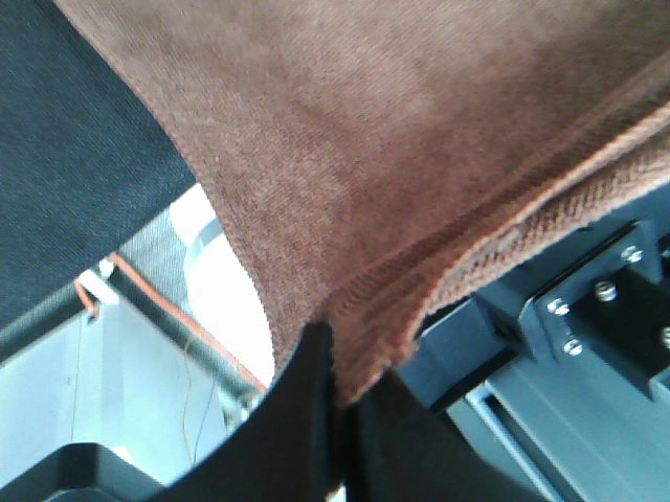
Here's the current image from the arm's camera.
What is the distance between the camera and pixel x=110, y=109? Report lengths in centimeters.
19.9
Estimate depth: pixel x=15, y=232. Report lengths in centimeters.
20.3
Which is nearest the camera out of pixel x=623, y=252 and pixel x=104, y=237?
pixel x=104, y=237
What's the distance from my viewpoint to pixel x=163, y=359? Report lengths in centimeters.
101.7
